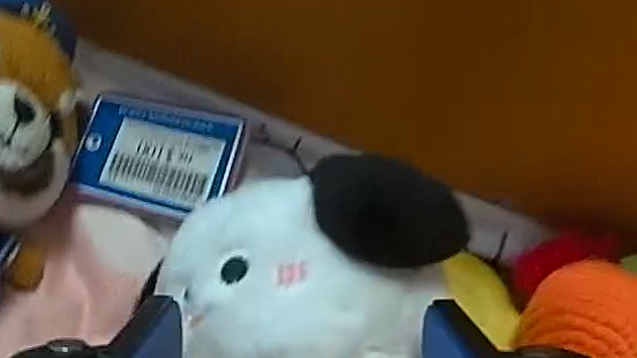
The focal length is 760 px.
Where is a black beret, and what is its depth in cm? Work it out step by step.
Location: (388, 212)
Edge pixels: (313, 211), (462, 211)
Size in the image = 462 - 313 = 149 px
Real size ~ 3.5 cm
Depth = focal length * real size / size in the image = 760 * 3.5 / 149 = 17.9 cm
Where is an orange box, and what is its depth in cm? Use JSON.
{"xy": [369, 2], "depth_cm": 20.4}
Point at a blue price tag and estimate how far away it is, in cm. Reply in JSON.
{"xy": [162, 153], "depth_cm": 25.0}
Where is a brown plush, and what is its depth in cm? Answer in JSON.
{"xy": [16, 103], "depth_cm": 20.1}
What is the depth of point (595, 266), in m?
0.211
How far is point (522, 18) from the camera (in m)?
0.184
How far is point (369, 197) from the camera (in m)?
0.178
